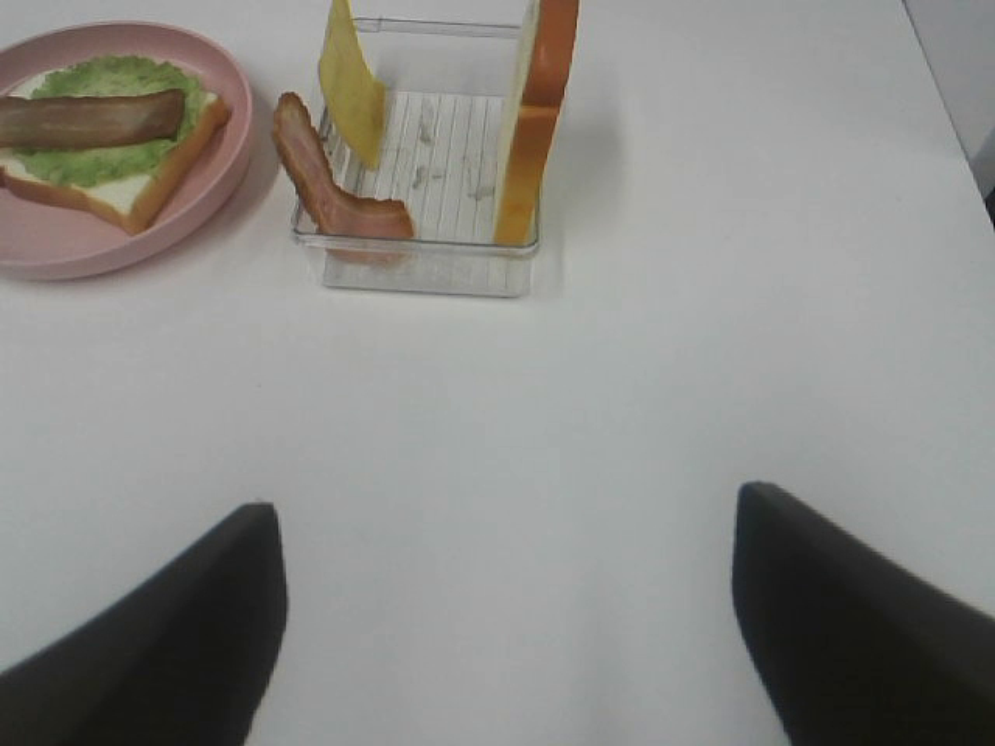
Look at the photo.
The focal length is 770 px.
Using clock directions with 12 straight ahead, is the plate at column 47, row 241 nearer 9 o'clock or 3 o'clock for someone in front of the camera facing it?
=> 3 o'clock
Were the plate at column 47, row 241 exchanged with an item placed at the very middle of the picture, in which direction, right or left, would the plate at column 47, row 241 be carried?
=> right
